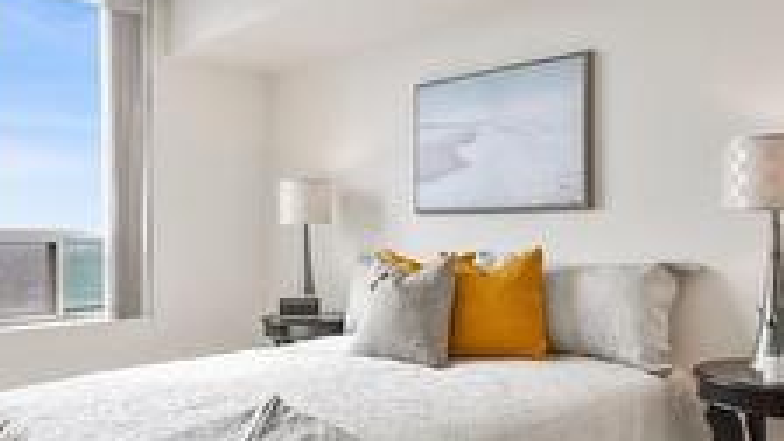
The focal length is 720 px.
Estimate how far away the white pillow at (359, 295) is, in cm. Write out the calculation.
Endpoints: (368, 254), (345, 334)
Real size ≈ 39.1 cm
Apparent size = sqrt((368 - 345)^2 + (334 - 254)^2) = 83 px
Distance from the camera = focal length * real size / apparent size = 720 * 39.1 / 83 = 339.2 cm
